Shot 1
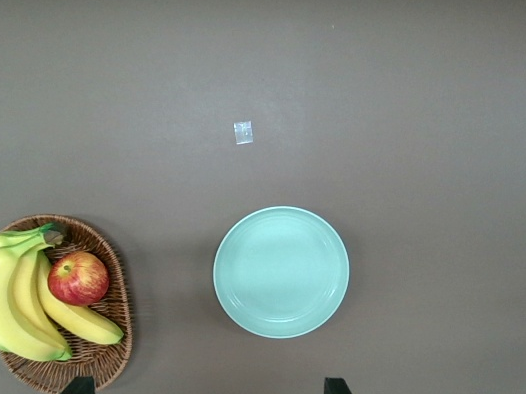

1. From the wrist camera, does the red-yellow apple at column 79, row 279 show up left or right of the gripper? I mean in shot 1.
left
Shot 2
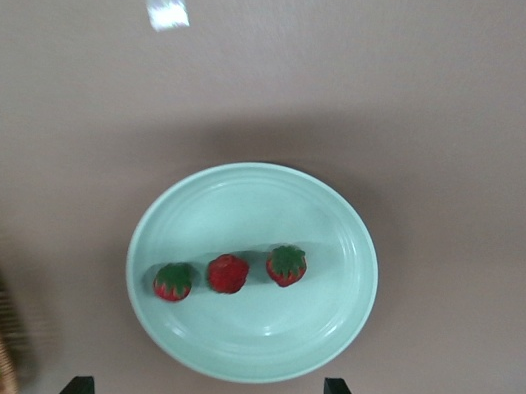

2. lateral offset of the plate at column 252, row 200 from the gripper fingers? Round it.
right: 1 in
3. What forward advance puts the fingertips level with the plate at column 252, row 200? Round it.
approximately 6 in
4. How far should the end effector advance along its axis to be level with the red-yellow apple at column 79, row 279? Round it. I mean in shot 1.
approximately 14 in
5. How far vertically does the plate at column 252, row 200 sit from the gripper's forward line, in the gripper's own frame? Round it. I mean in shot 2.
up: 3 in
